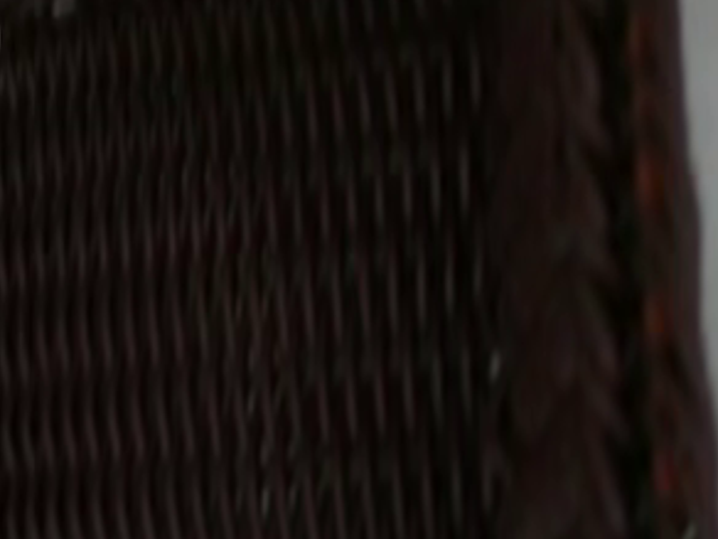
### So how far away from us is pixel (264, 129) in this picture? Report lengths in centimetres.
31.5 centimetres

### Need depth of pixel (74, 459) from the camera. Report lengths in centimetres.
31.0 centimetres

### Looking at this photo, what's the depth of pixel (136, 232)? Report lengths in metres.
0.320 metres

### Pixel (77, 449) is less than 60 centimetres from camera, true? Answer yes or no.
Yes

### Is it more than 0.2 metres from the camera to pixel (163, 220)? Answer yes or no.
Yes

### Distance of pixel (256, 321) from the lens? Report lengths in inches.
12.0 inches

